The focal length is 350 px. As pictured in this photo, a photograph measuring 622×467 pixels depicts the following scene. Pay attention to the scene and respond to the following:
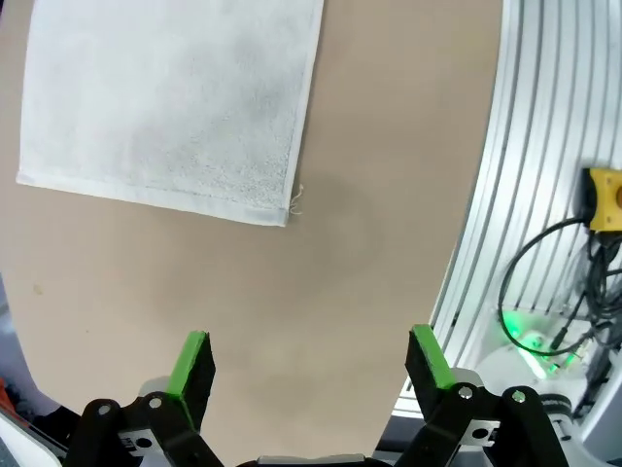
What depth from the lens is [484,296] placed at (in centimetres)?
45.0

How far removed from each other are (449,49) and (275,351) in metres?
0.33

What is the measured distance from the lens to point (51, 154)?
319 mm

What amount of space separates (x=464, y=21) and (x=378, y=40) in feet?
0.25

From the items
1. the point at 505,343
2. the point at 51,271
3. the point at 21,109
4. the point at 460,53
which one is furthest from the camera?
the point at 505,343

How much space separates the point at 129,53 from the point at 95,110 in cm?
6.9

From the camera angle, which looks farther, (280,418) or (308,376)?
(280,418)

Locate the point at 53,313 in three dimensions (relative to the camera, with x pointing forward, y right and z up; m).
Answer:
(0.402, -0.366, -0.106)

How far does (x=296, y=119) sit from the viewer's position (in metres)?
0.28

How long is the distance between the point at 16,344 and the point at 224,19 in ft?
6.10

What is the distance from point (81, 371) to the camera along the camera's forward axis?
1.419 ft

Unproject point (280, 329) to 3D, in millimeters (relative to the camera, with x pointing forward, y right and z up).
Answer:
(346, -30, -90)

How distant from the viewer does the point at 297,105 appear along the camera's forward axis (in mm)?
273

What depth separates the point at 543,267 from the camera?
420 mm

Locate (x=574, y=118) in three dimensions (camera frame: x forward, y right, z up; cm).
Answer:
(35.2, 34.9, 16.0)

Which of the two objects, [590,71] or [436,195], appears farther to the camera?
[590,71]

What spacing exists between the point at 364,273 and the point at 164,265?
201mm

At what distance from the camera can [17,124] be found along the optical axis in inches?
12.34

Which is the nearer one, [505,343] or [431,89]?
[431,89]

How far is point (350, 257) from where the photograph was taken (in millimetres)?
310

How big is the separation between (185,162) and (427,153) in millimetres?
211

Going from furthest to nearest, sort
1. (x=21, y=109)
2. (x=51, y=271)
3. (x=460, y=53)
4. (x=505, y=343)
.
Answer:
(x=505, y=343), (x=51, y=271), (x=21, y=109), (x=460, y=53)

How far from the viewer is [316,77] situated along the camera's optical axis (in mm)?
263
